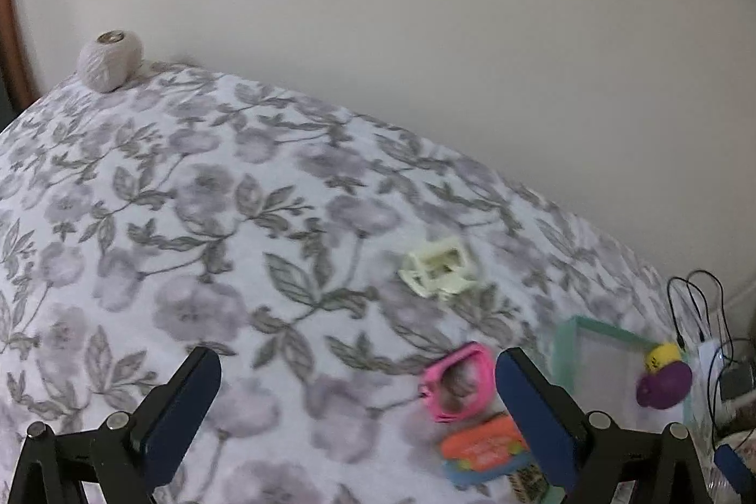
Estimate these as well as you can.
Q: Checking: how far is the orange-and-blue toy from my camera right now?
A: About 6.8in
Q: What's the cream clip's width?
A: About 2.2in
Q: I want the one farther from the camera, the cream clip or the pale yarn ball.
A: The pale yarn ball
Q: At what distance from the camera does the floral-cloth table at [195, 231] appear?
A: About 10.2in
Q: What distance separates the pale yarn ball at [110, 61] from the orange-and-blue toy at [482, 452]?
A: About 23.8in
